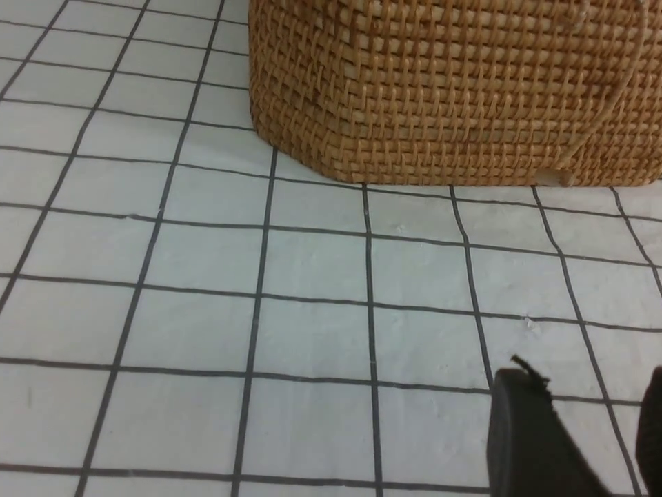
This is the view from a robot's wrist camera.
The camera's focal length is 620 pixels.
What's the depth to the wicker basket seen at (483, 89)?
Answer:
30 centimetres
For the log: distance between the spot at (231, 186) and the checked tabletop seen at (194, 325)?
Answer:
9 centimetres
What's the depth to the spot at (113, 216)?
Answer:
29 centimetres
